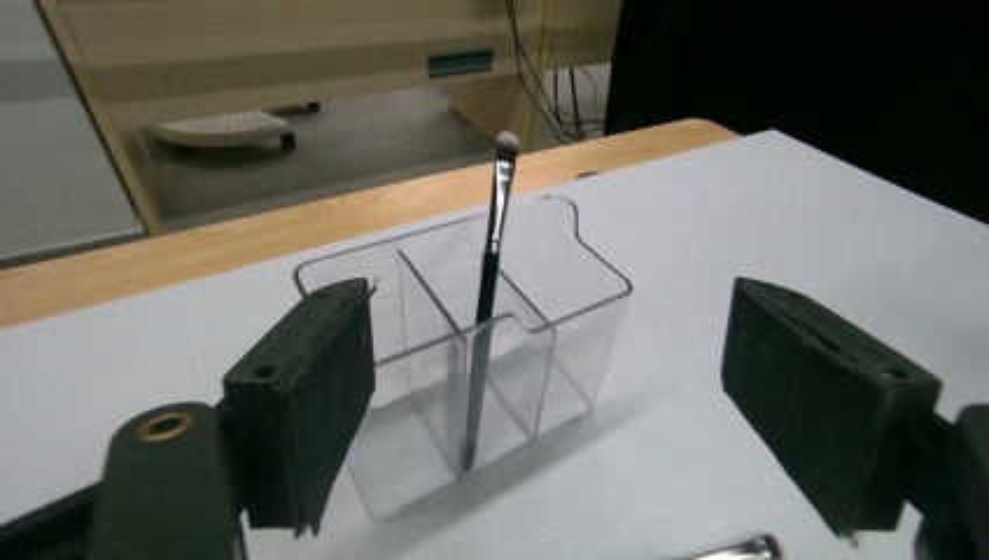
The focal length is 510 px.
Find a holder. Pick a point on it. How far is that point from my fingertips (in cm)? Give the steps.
Where the fingertips would meet: at (538, 313), depth ≈ 11.4 cm
Holder: at (551, 330), depth ≈ 19.9 cm
Ahead = object depth − fingertip depth = 19.9 − 11.4 = 8.5 cm
Right of the fingertips ≈ 1.3 cm
Down from the fingertips ≈ 1.2 cm
Total distance = √(ahead² + right² + down²) = √(8.5² + 1.3² + 1.2²) = 8.7 cm
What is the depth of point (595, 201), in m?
0.442
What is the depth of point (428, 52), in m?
1.414
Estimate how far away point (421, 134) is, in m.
1.939
